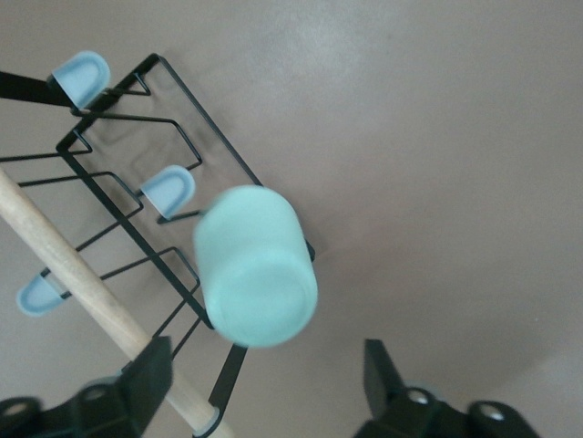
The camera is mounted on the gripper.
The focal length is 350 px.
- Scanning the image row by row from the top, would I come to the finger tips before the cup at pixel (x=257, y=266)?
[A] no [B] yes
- [A] no
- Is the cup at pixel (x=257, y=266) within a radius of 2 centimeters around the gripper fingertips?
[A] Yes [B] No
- [B] No
